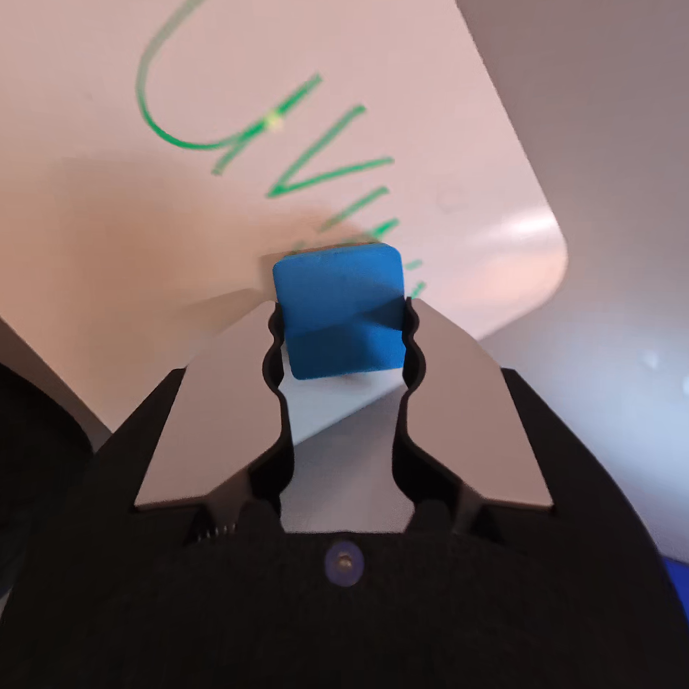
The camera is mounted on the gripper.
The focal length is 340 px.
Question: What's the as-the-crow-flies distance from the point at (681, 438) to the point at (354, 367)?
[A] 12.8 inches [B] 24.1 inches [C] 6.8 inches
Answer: [C] 6.8 inches

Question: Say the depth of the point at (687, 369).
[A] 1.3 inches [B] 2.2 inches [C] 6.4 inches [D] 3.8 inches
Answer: [C] 6.4 inches

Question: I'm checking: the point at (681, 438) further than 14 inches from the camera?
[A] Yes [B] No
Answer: [B] No

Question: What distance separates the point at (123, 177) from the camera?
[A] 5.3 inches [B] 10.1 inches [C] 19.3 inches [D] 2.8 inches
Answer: [A] 5.3 inches

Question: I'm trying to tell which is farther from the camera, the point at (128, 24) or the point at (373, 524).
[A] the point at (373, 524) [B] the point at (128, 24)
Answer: [A] the point at (373, 524)

